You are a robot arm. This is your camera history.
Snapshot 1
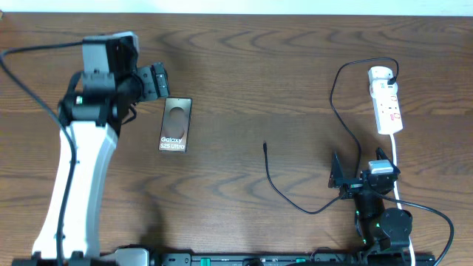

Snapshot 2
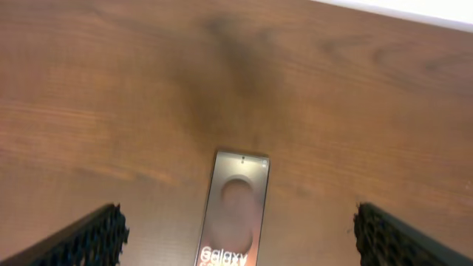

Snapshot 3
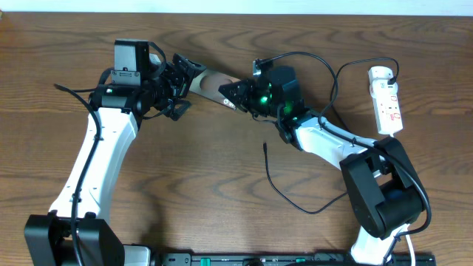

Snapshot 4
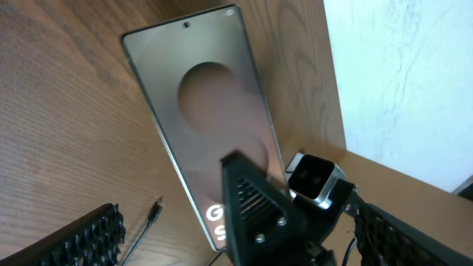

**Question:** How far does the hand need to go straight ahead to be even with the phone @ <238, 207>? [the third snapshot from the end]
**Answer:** 17.3 centimetres

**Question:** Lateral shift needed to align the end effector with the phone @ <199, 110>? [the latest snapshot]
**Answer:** 2.4 centimetres left

